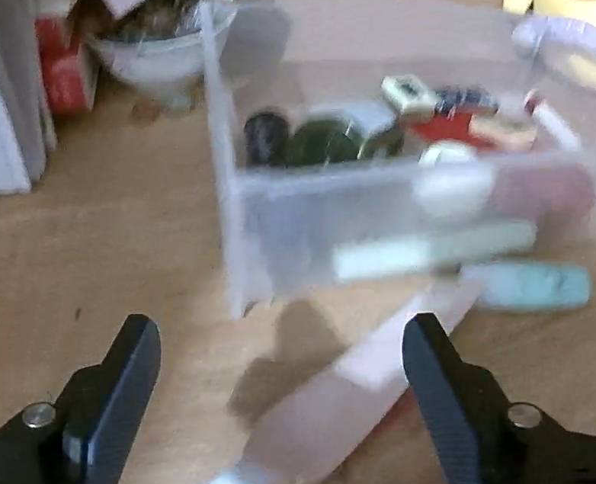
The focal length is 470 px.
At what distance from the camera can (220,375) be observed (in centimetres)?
18.3

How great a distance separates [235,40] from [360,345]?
191 mm

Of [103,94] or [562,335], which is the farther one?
[103,94]

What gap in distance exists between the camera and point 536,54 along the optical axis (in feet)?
1.02

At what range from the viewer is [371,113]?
0.30 m

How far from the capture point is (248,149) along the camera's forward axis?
23.8 centimetres

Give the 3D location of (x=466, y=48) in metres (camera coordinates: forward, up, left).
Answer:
(0.297, 0.135, -0.121)

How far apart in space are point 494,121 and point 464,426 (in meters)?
0.24

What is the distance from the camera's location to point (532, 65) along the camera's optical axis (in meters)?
0.32

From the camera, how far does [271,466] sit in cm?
14.4

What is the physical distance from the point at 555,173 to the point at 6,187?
11.23 inches

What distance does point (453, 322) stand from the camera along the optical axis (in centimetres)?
18.7

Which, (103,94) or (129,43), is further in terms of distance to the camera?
(103,94)

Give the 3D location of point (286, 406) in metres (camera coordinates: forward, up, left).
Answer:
(0.164, -0.060, 0.004)

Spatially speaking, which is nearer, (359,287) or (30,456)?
(30,456)

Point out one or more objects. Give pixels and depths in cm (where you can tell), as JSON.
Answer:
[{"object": "clear plastic bin", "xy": [230, 139]}, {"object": "pink tube", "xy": [337, 398], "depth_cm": 16.5}, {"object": "teal tube", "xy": [535, 287], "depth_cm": 20.2}]

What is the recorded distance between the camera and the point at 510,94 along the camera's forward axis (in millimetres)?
335

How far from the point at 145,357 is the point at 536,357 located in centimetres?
17.2
